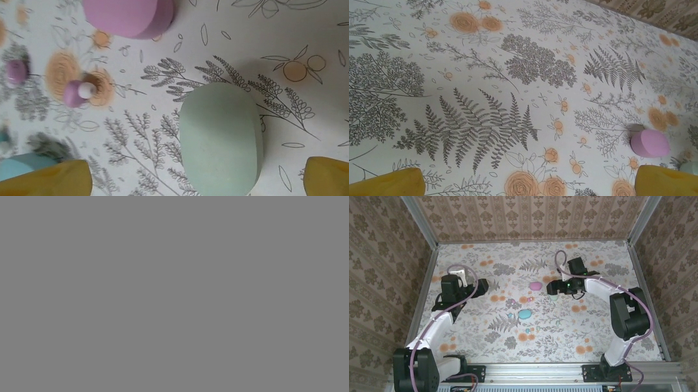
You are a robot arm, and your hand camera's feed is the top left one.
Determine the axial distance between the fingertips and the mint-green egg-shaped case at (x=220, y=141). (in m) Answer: 0.026 m along the approach axis.
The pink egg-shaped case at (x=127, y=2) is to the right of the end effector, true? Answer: nope
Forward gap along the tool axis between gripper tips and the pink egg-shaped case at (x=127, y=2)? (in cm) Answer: Approx. 8.2 cm.
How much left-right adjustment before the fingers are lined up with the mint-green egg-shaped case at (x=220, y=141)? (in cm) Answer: Maybe 1.1 cm to the right.
